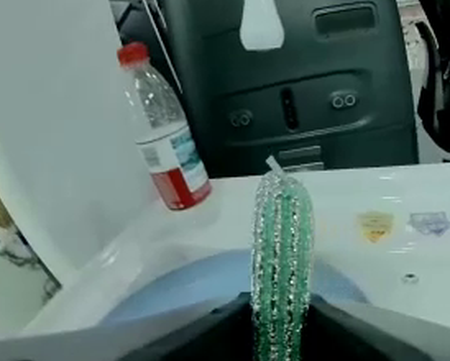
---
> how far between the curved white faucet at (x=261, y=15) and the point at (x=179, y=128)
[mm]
160 mm
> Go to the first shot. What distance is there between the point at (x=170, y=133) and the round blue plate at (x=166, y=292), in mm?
169 mm
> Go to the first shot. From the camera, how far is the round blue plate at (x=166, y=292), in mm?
252 mm
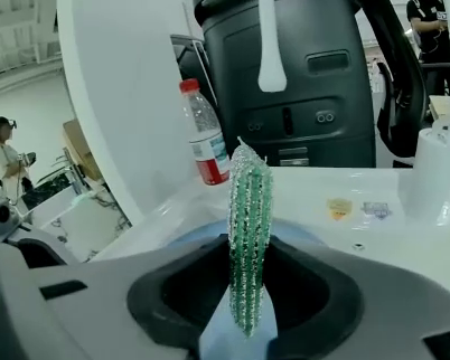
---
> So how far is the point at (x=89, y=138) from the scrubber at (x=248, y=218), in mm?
467 mm
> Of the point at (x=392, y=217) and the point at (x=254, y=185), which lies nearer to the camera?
the point at (x=254, y=185)
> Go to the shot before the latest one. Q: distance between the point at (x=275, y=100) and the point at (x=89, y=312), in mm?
482 mm
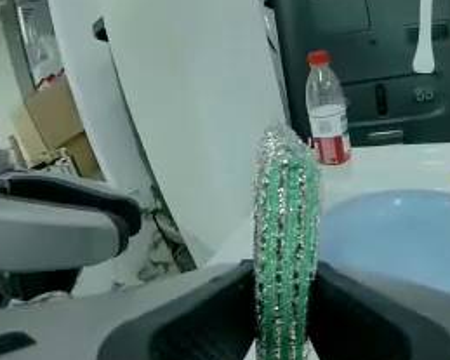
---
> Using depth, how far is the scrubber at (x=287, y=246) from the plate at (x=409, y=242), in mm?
304 mm
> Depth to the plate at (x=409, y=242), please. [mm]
292 mm
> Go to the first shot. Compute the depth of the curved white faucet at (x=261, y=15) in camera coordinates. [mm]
145 mm
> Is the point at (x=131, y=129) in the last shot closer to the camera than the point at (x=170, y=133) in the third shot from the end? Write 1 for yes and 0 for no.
0
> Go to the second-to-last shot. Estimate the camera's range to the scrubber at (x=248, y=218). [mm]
85 mm
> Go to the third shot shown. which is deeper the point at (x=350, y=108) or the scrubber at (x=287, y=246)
the point at (x=350, y=108)
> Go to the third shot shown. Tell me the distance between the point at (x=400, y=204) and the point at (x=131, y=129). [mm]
1112 mm
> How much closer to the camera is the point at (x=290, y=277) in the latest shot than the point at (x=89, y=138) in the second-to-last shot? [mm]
275 mm
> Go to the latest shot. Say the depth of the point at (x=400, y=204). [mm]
339 mm
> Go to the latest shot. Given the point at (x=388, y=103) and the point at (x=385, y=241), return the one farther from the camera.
the point at (x=388, y=103)
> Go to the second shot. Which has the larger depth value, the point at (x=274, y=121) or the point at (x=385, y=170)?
the point at (x=274, y=121)
